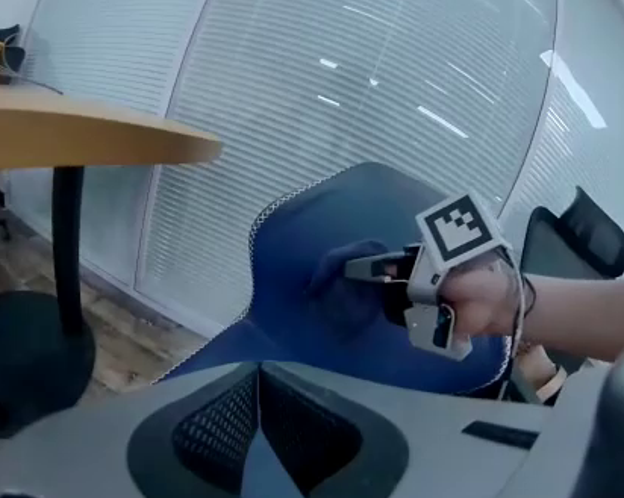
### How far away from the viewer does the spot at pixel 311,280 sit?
around 37.2 centimetres

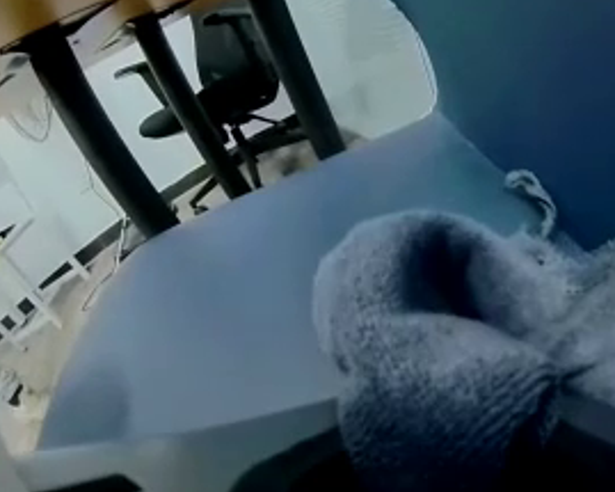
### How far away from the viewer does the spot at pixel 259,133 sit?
around 171.3 centimetres

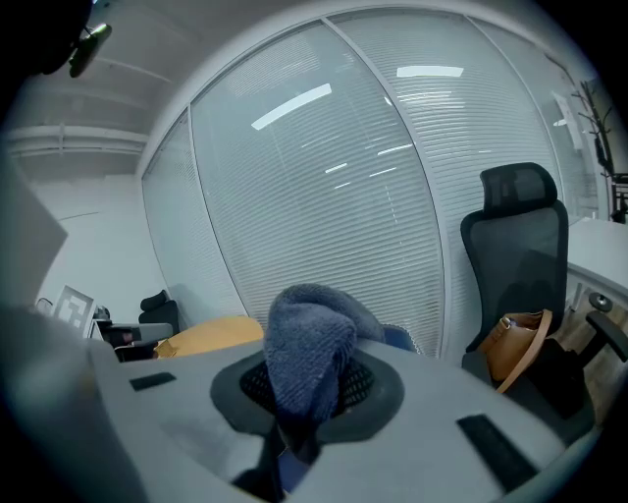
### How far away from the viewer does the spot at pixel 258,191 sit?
around 62.9 centimetres

